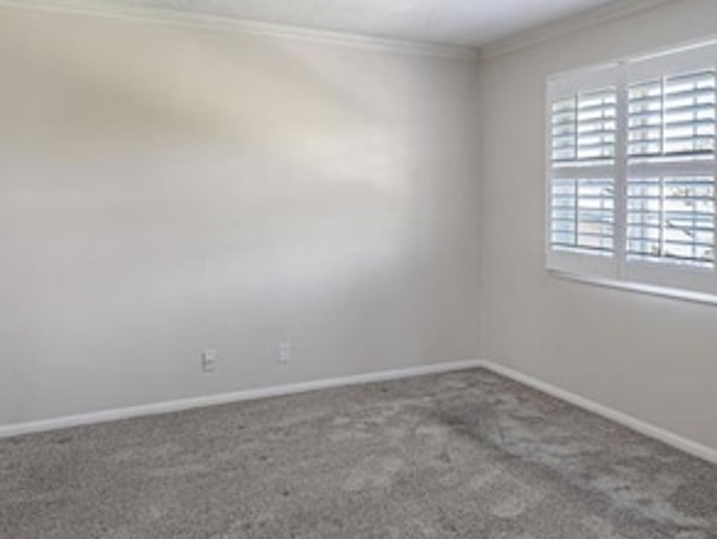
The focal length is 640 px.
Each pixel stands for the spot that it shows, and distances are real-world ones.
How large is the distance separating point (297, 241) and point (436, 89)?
1.61 metres

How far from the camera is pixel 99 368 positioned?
395 cm

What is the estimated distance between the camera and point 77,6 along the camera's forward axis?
3.62m

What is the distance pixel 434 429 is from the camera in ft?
12.5

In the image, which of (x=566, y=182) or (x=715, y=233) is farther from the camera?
(x=566, y=182)

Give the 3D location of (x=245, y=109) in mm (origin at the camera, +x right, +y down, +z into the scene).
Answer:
(-753, -1091, 4166)

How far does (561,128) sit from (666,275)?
121 centimetres

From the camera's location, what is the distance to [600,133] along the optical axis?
12.7ft

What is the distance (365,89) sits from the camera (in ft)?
14.9

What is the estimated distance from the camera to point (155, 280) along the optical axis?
13.3ft

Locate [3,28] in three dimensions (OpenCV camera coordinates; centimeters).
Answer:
(-202, -139, 350)

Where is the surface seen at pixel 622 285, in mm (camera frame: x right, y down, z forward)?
(1567, 71, 3803)

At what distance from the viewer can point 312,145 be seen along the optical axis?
4.40 m

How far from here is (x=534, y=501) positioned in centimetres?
298

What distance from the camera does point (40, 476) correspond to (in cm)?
326

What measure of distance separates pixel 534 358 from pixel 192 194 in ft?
8.57

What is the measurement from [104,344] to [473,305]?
2725 mm

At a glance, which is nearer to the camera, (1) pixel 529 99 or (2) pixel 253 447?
(2) pixel 253 447

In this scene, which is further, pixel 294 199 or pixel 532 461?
pixel 294 199

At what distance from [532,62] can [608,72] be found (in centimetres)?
73

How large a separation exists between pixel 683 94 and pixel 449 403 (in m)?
2.34
